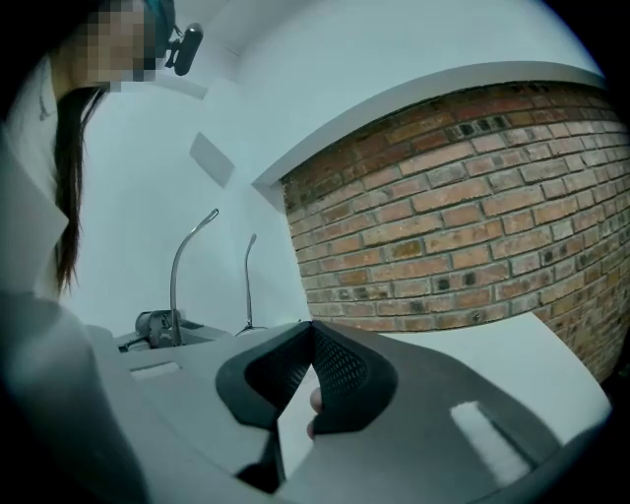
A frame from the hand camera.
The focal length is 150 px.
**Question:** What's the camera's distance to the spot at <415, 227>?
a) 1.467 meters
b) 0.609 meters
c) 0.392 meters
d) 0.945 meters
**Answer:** c

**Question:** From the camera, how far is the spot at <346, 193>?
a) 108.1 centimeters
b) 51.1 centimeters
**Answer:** b

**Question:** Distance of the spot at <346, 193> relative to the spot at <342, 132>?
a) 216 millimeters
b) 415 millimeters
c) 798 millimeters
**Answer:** a

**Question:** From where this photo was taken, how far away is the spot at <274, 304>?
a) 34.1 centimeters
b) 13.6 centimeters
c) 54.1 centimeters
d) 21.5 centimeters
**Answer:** c

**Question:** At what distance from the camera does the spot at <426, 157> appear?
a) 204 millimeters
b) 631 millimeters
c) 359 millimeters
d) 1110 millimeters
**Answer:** c

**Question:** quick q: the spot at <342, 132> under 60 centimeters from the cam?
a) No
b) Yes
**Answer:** b

